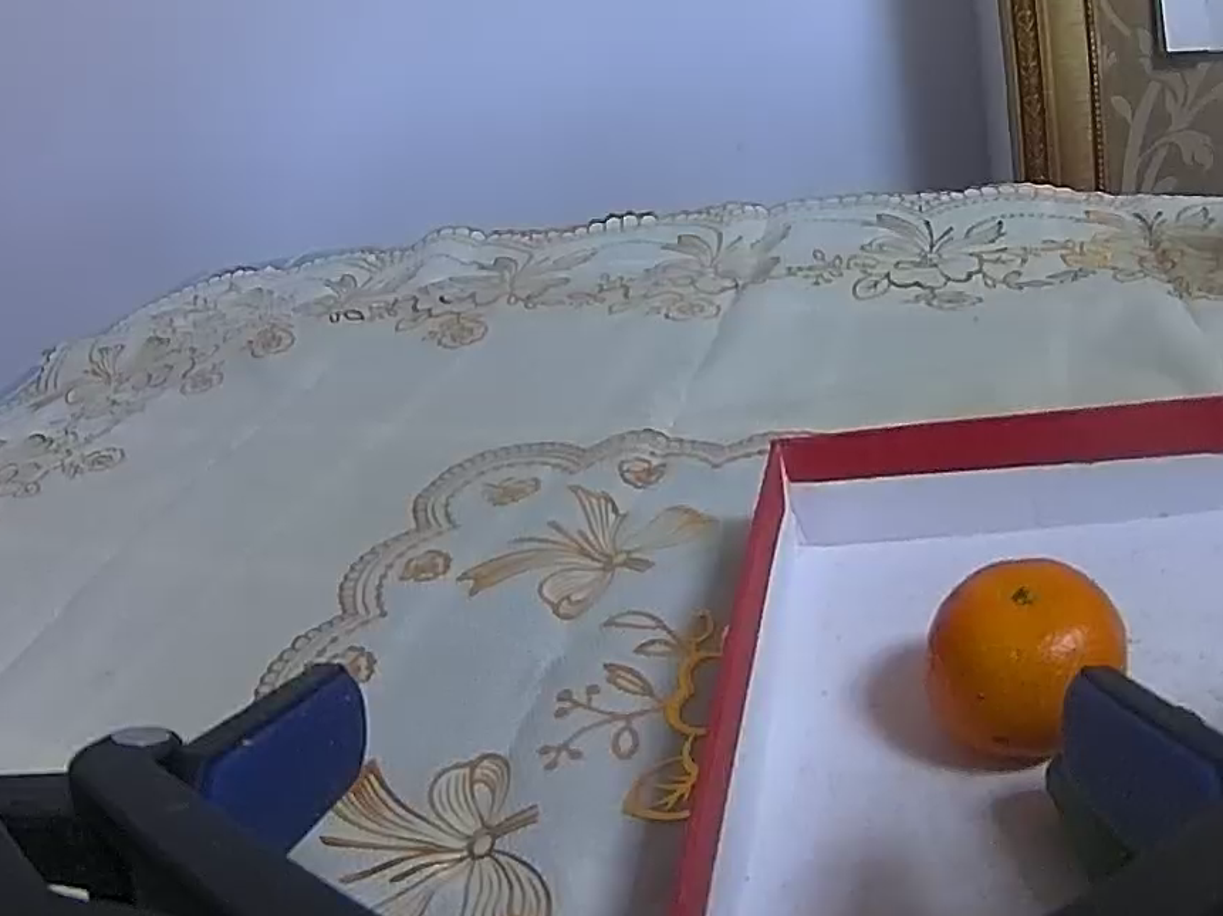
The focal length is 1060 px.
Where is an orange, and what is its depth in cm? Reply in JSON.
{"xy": [1017, 631], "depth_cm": 20.5}
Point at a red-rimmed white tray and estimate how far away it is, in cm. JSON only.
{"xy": [844, 835], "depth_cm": 20.5}
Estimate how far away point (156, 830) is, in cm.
7.4
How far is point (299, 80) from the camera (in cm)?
90.6
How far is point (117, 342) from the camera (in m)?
0.633
